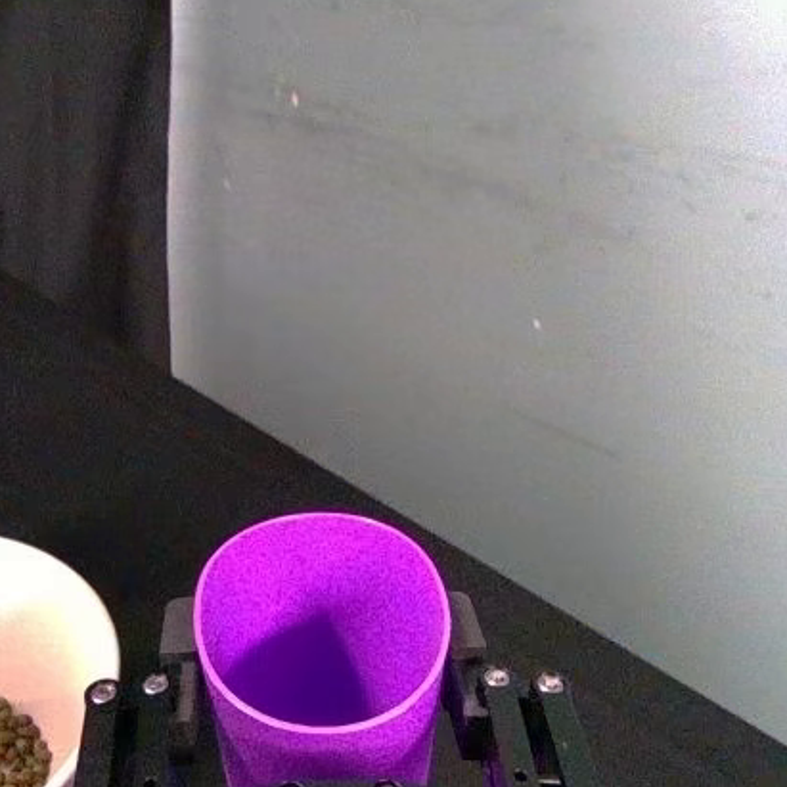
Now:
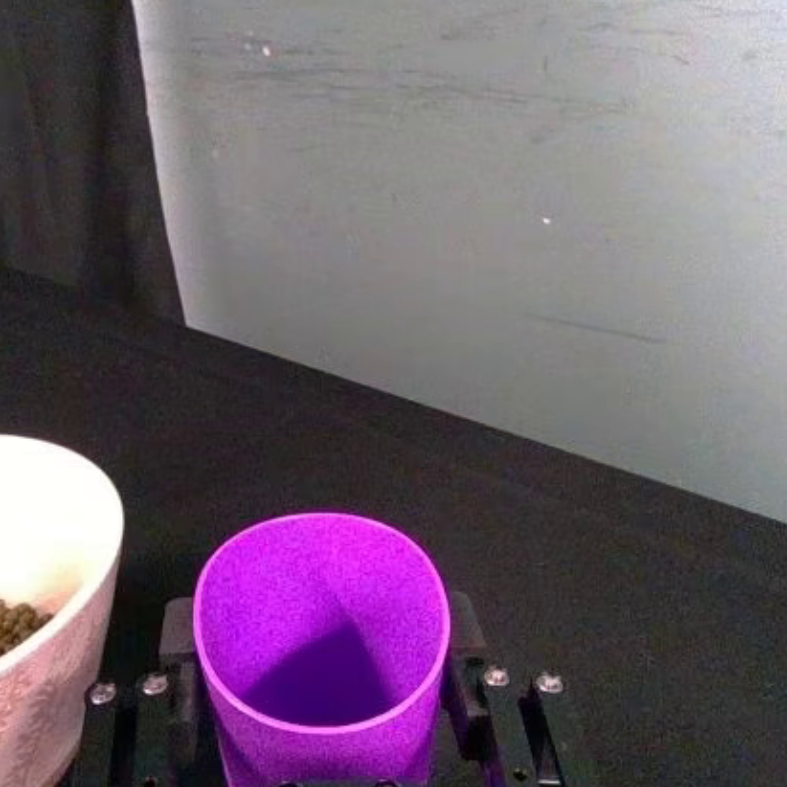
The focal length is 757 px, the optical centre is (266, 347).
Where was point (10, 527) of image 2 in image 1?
[0, 625]
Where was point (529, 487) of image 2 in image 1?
[486, 624]
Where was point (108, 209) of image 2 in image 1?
[112, 223]
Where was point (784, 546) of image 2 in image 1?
[709, 728]
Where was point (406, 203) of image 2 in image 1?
[406, 277]
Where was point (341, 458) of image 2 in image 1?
hidden
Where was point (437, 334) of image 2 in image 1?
[414, 404]
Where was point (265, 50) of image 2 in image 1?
[294, 98]
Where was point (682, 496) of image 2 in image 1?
[624, 657]
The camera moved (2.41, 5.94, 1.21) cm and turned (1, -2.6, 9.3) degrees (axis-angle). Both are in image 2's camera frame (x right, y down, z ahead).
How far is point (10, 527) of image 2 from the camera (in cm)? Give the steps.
Same point in image 1: (0, 625)
Lens distortion: small
Corrected for the turn = (0, 625) rotated by (-1, 2.6, -9.3) degrees = (85, 673)
Shift in y = 673 − 527 = 146 px
Pixels from centre = 673 − 347 = 326 px
Depth = (focal length × move down − pixels from centre × move ahead) / shift = (757 × 5.94 − 326 × 1.21) / 146 = (4496.58 − 394.46) / 146 = 4102.12 / 146 = 28.1 cm
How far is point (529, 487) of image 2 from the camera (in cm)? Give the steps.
Same point in image 1: (486, 624)
Lens distortion: small
Corrected for the turn = (486, 624) rotated by (-1, 2.6, -9.3) degrees = (569, 601)
Shift in y = 601 − 487 = 114 px
Pixels from centre = 601 − 347 = 254 px
Depth = (focal length × move down − pixels from centre × move ahead) / shift = (757 × 5.94 − 254 × 1.21) / 114 = (4496.58 − 307.34) / 114 = 4189.24 / 114 = 36.7 cm
